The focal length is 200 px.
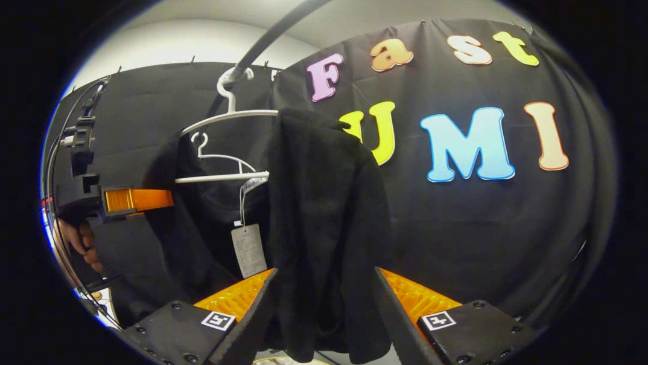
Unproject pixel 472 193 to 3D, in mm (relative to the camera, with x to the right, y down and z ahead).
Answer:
(529, 39, 534)

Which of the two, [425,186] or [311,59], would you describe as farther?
[311,59]

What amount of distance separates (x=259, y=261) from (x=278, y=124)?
24.2 cm

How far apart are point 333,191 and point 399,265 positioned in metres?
0.70

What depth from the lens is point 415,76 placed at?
0.64m

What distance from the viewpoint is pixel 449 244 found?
1.924ft

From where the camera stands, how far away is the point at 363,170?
0.25 m

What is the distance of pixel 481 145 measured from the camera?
0.50 meters

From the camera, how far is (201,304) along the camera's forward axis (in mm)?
71

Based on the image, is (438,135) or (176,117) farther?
(176,117)

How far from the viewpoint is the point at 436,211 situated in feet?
2.07

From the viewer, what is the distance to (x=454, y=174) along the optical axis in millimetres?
583

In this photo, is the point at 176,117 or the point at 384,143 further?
the point at 176,117

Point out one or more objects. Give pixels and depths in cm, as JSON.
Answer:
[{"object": "white paper tag", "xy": [248, 249], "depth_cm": 27.1}]

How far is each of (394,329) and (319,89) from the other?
1156 mm

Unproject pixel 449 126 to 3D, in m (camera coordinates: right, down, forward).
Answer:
(0.467, -0.244, 0.576)

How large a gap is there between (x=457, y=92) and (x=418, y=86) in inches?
6.71

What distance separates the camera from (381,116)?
2.501 ft
